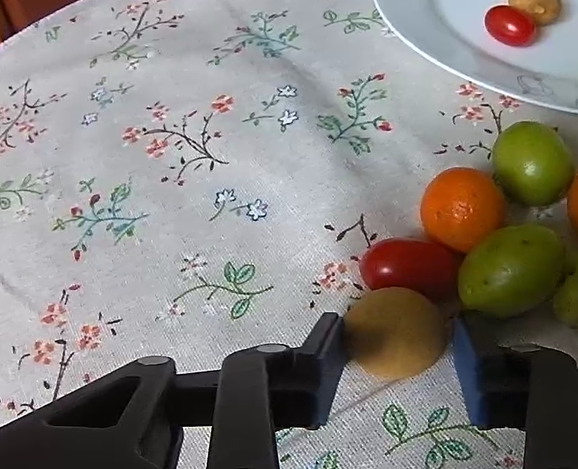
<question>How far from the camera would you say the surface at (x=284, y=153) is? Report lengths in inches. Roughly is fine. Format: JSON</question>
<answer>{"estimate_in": 9}</answer>
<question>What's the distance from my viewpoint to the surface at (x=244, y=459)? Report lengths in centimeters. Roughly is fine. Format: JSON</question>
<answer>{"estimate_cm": 7}</answer>
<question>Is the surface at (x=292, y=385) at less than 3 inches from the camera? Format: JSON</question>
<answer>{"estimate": false}</answer>
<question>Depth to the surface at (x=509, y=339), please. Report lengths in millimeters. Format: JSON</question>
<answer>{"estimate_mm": 159}</answer>
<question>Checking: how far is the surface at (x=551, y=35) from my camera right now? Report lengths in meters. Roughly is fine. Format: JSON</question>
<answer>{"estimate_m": 0.25}</answer>
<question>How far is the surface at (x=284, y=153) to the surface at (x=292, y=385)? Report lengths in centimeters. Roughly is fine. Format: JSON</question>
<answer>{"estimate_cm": 13}</answer>
